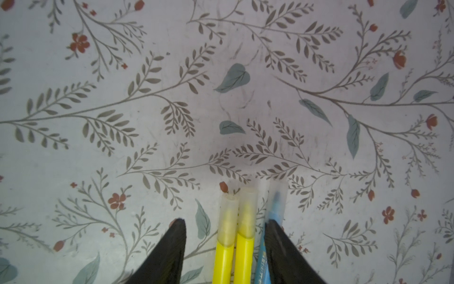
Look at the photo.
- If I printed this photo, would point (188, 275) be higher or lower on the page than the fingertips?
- Lower.
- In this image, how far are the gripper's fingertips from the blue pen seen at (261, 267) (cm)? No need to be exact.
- About 8 centimetres.
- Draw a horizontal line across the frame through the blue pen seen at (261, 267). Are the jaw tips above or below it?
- Above.
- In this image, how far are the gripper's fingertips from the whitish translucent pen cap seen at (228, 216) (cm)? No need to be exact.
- About 4 centimetres.
